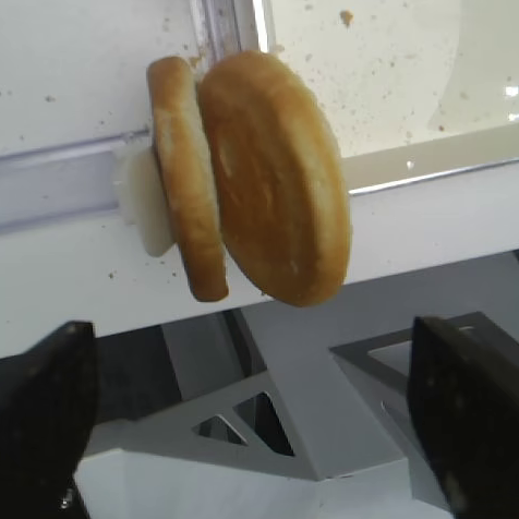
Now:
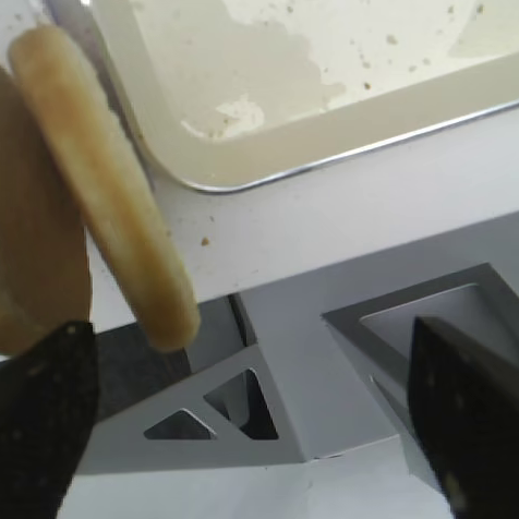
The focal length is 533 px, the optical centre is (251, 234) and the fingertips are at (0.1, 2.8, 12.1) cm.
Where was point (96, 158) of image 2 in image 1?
[318, 137]
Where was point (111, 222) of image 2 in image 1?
[321, 182]
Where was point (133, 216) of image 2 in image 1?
[337, 179]
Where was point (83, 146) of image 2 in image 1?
[310, 128]
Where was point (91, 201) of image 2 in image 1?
[308, 166]
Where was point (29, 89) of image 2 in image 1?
[265, 88]
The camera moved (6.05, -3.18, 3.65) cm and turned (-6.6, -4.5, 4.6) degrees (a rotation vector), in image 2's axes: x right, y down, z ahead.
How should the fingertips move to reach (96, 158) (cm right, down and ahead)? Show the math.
Same point in image 1: (318, 137)
Lens distortion: small
Corrected for the turn = (318, 137) rotated by (6.6, 4.5, -4.6) degrees = (353, 63)
Disparity in x = 353 − 96 = 257 px
Pixels from centre = 353 − 251 = 102 px
Depth = (focal length × move right − pixels from centre × move ahead) / disparity = (533 × 6.05 − 102 × 3.65) / 257 = (3224.65 − 372.3) / 257 = 2852.35 / 257 = 11.1 cm
Right of the camera = (x − centre x) × depth / focal length = (96 − 251) × 11.1 / 533 = -3.2 cm
Down from the camera = (y − centre y) × depth / focal length = (158 − 234) × 11.1 / 533 = -1.6 cm
Offset = (right, down, depth) − fingertips = (-3.2, -1.6, 11.1) − (0.1, 2.8, 12.1) = (-3.3, -4.4, -1.0) cm
Would closing now pinch that exact spot? no
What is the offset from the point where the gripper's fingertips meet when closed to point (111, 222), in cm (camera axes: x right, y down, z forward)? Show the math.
Same point in image 1: (321, 182)
Lens distortion: small
Corrected for the turn = (321, 182) rotated by (6.6, 4.5, -4.6) degrees = (359, 111)
Disparity in x = 359 − 111 = 248 px
Pixels from centre = 359 − 251 = 108 px
Depth = (focal length × move right − pixels from centre × move ahead) / disparity = (533 × 6.05 − 108 × 3.65) / 248 = (3224.65 − 394.2) / 248 = 2830.45 / 248 = 11.4 cm
Right of the camera = (x − centre x) × depth / focal length = (111 − 251) × 11.4 / 533 = -3.0 cm
Down from the camera = (y − centre y) × depth / focal length = (222 − 234) × 11.4 / 533 = -0.3 cm
Offset = (right, down, depth) − fingertips = (-3.0, -0.3, 11.4) − (0.1, 2.8, 12.1) = (-3.1, -3.1, -0.7) cm
Would closing now pinch that exact spot? no
